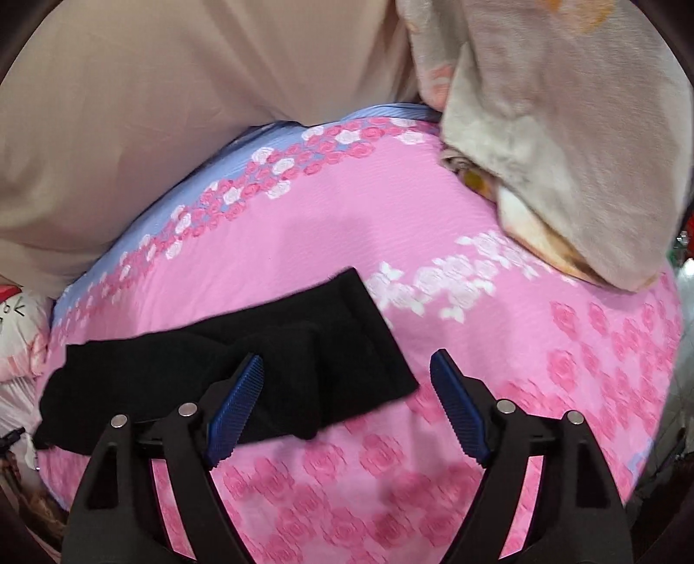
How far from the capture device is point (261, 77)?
293 millimetres

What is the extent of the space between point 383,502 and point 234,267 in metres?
0.28

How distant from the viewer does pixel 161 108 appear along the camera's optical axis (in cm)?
27.7

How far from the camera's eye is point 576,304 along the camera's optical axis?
162mm

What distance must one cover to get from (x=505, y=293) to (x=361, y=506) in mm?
195

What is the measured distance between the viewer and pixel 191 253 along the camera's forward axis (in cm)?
34.1

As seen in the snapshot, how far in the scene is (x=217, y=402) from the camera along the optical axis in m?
0.07

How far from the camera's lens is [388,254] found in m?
0.24

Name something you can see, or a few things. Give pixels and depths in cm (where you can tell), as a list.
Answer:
- pink rose-print bedspread (478,346): 17.6 cm
- folded black fabric pants (225,369)

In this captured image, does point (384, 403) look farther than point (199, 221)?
No

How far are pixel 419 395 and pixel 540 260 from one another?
15.8 cm

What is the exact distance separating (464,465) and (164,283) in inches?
16.49

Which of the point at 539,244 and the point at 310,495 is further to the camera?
the point at 539,244

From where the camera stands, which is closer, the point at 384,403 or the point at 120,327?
the point at 384,403

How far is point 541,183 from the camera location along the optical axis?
0.622 ft

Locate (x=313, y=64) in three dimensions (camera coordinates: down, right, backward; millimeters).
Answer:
(-319, -48, -295)

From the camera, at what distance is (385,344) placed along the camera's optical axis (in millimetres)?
193

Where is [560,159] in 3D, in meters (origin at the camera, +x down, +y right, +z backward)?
(-0.112, 0.196, -0.166)
